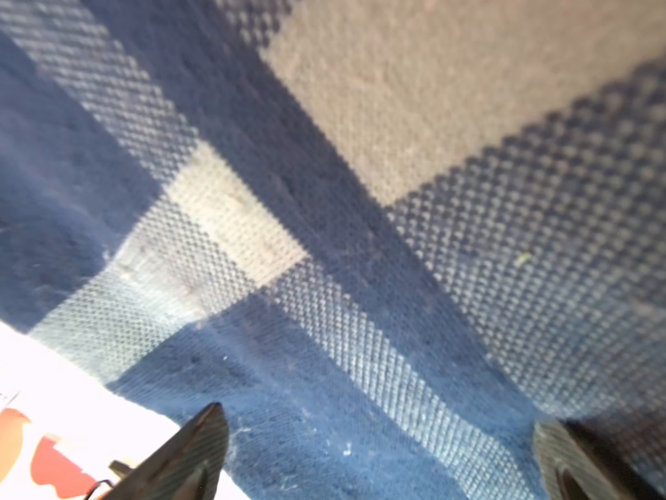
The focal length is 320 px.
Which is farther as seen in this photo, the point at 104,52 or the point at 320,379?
the point at 320,379

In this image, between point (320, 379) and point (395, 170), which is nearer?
point (395, 170)

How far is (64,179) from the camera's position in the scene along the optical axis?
9.2cm

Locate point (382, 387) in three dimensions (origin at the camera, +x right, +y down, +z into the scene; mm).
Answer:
(16, 40, 99)

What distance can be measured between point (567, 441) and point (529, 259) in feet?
0.17

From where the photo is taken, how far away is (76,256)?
11.7 cm

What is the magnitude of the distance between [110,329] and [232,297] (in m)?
0.07

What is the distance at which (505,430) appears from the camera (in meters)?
0.09

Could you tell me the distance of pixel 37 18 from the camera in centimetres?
6.9

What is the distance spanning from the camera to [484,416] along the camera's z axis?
0.289 feet

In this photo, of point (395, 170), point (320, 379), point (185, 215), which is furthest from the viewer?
point (320, 379)

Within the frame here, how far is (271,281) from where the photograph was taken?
0.09 metres

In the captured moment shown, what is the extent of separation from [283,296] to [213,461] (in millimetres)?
47

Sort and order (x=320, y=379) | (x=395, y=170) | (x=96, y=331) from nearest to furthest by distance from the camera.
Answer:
(x=395, y=170) < (x=320, y=379) < (x=96, y=331)

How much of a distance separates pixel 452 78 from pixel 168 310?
111 mm

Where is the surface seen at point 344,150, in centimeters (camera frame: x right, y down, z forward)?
(0.3, -1.8, 6.2)

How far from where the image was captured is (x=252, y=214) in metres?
0.08

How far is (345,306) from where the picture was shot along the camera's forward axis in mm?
88

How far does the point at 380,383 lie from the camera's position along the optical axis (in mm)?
99

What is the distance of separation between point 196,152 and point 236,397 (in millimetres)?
102

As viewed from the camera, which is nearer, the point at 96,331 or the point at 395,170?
the point at 395,170

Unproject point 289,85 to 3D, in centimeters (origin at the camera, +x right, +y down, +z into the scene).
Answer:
(-0.7, -2.8, 5.8)

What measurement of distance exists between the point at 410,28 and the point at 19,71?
0.08 meters
